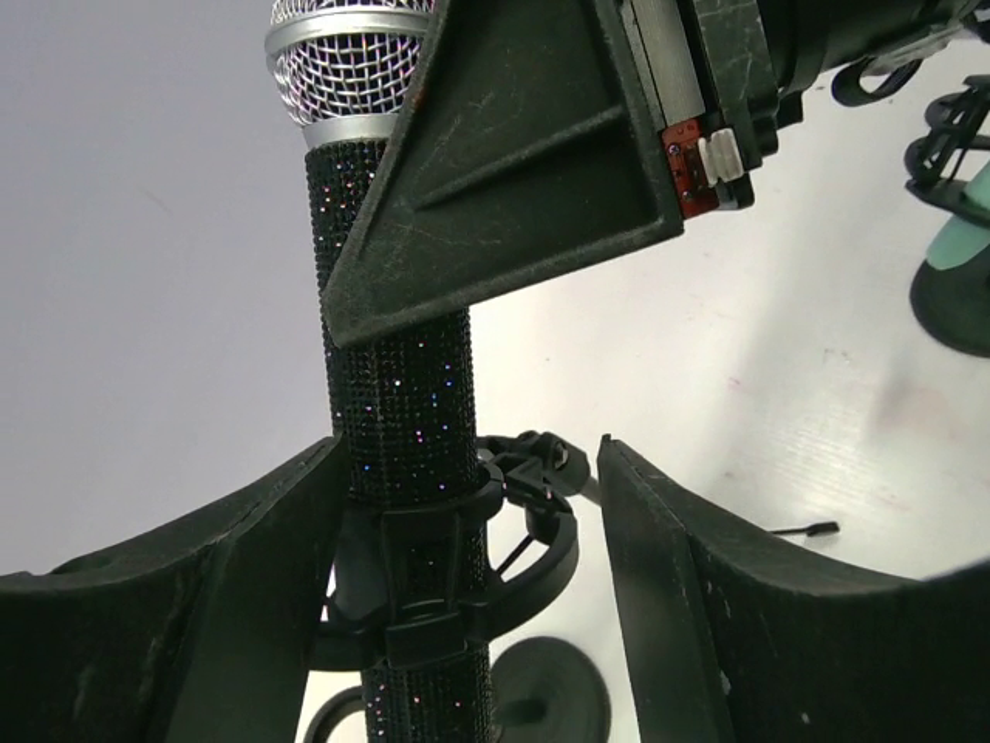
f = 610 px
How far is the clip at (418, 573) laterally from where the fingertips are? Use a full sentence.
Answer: The arm's lateral step to align the jaws with the clip at (418, 573) is 1.4 centimetres left.
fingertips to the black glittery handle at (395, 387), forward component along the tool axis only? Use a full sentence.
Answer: The fingertips would draw even with the black glittery handle at (395, 387) after a forward move of 1.3 centimetres.
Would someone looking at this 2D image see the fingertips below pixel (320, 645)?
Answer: No.
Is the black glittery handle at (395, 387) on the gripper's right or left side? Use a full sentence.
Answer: Measured against the claw, the black glittery handle at (395, 387) lies left.
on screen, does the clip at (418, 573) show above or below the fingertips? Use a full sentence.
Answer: In the photo, the clip at (418, 573) is below the fingertips.
